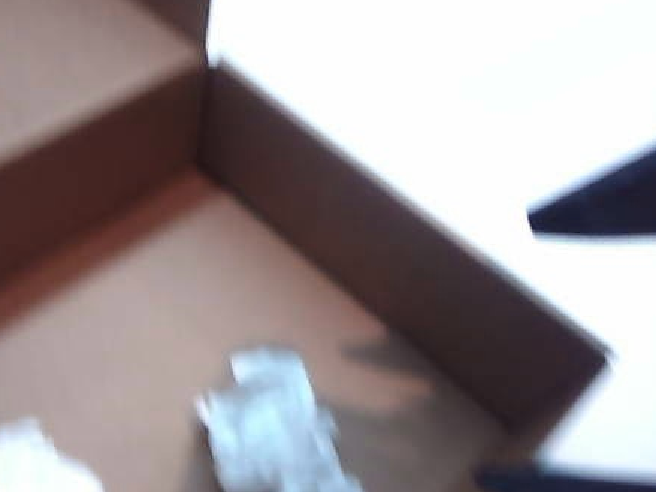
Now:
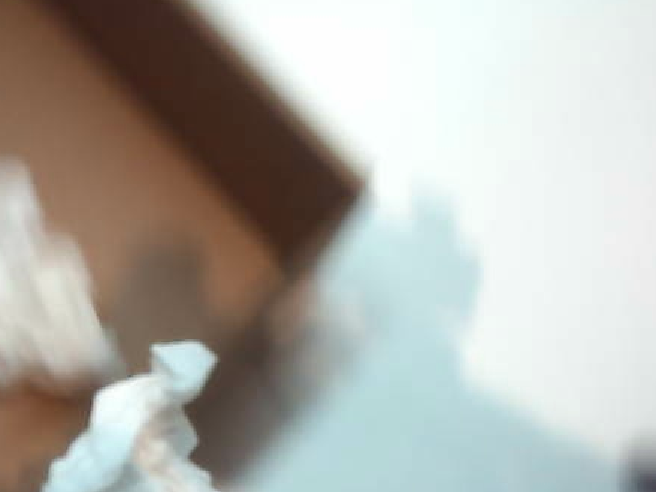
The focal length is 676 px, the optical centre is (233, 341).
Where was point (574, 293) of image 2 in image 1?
out of view
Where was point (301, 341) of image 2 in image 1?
out of view
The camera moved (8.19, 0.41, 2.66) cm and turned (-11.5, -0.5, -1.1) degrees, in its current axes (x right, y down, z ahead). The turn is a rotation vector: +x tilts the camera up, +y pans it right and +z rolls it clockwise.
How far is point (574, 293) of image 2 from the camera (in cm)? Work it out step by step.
Match in image 1: out of view, so can't triangulate
Depth by eye ~ 26.0 cm
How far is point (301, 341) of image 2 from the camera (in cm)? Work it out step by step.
Match in image 1: out of view, so can't triangulate
Depth by eye ~ 23.7 cm
